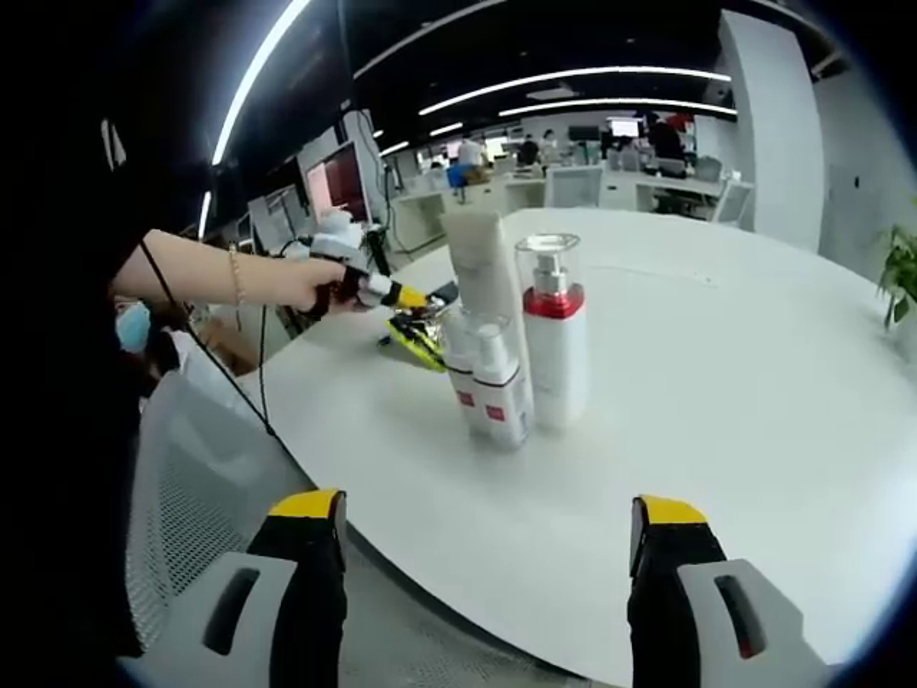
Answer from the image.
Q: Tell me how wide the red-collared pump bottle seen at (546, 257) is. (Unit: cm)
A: 4.3 cm
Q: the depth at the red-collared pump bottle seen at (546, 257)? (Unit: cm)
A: 17.7 cm
